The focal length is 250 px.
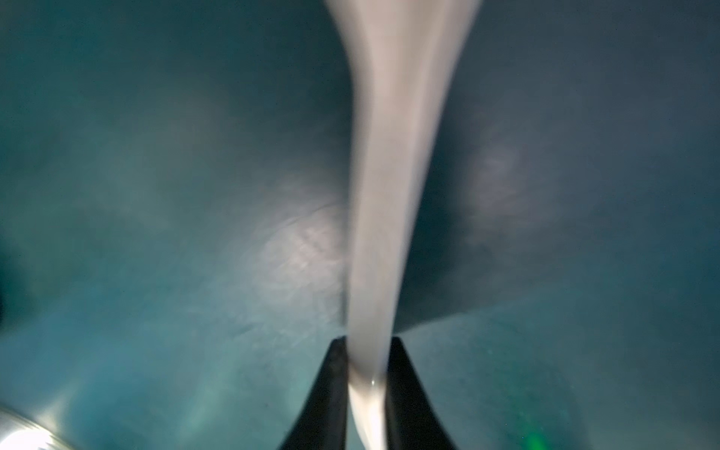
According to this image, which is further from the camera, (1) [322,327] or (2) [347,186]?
(1) [322,327]

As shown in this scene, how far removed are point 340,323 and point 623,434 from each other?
15.0 centimetres

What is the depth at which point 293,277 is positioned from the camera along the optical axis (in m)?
0.097

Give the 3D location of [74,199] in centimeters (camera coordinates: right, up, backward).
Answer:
(-10.3, 0.5, -9.1)

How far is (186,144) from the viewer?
76 mm

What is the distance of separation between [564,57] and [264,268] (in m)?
0.105

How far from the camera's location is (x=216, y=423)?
165 mm

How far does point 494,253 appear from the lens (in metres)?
0.083

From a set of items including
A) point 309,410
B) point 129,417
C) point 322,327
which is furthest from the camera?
point 129,417

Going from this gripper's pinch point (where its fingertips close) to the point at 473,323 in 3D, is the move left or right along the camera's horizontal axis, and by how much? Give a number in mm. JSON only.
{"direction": "right", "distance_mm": 44}

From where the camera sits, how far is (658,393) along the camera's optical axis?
10.7 centimetres

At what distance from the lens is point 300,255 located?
9.1 cm

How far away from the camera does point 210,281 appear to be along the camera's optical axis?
0.103m

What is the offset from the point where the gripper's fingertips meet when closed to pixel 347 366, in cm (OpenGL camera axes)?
(-0.5, 0.5, 1.4)

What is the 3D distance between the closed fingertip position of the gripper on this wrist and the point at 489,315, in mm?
51

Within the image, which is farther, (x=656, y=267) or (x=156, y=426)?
(x=156, y=426)

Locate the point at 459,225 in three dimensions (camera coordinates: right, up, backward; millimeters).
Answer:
(31, -3, -79)

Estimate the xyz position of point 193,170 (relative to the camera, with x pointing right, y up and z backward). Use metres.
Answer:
(-0.053, 0.013, -0.080)

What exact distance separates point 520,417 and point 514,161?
0.125 meters

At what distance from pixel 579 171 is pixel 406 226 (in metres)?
0.049

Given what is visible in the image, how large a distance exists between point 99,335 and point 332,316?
12.8 centimetres

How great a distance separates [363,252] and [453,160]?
0.130ft

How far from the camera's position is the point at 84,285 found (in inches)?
4.43

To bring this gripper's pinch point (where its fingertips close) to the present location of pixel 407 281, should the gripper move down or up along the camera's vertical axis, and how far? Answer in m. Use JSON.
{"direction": "up", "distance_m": 0.028}

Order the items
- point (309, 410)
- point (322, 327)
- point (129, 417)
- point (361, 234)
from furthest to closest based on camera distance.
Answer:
point (129, 417) → point (322, 327) → point (361, 234) → point (309, 410)

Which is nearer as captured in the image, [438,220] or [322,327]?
[438,220]

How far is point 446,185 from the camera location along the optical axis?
0.073 m
